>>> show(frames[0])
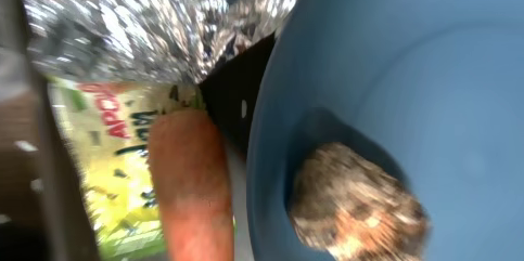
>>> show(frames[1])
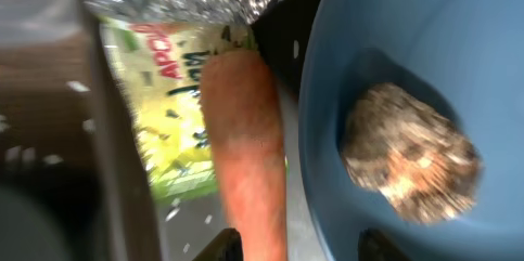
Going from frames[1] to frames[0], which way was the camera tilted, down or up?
up
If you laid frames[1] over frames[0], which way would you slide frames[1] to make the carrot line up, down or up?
down
